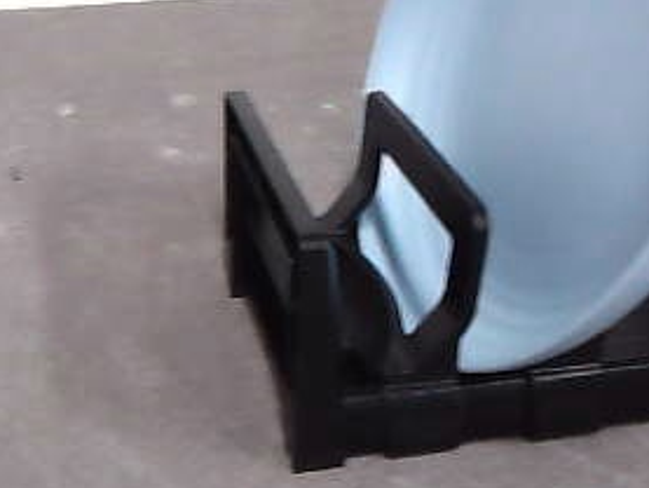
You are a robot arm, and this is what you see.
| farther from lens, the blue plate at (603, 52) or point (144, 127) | point (144, 127) |
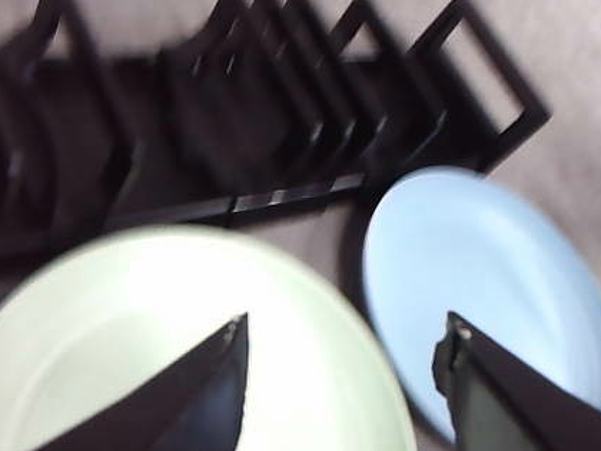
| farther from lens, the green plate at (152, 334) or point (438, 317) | point (438, 317) |
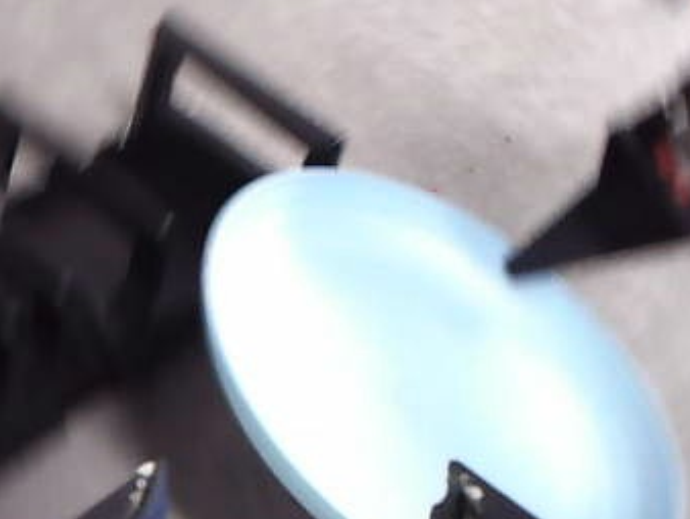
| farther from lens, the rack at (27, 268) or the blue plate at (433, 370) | blue plate |
